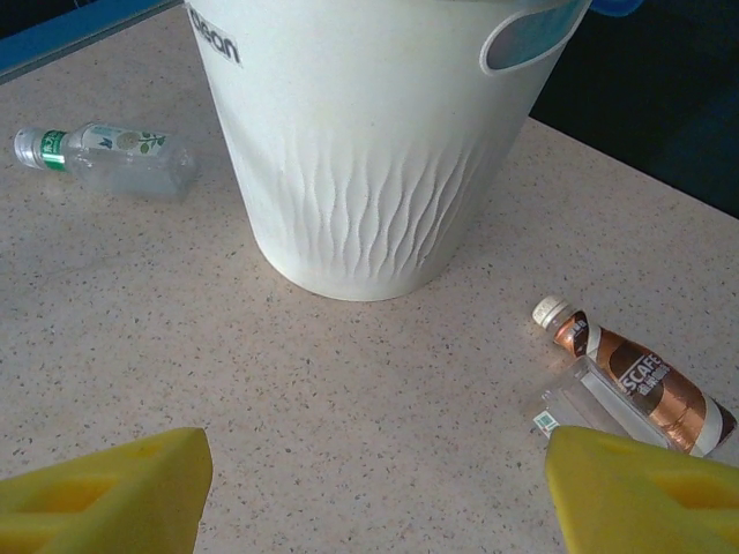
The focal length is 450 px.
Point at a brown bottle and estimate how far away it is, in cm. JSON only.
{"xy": [635, 388], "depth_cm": 34.5}
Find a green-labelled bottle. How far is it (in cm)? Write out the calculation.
Location: (104, 156)
Edges: (100, 189), (109, 124)
Size in the image = √((109 - 100)² + (189 - 124)²) = 66 px
Physical size ≈ 6.6 cm
Distance from the camera = focal length × physical size / size in the image = 450 × 6.6 / 66 = 45.0 cm
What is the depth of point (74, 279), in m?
0.409
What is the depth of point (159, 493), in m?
0.072
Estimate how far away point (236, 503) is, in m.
0.323
